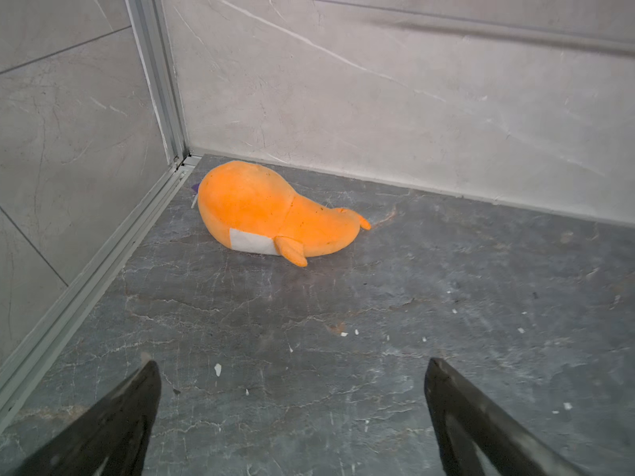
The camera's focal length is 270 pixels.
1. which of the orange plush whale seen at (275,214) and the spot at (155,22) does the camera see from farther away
spot at (155,22)
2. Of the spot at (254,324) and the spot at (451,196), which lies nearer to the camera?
spot at (254,324)
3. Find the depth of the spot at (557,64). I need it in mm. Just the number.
385
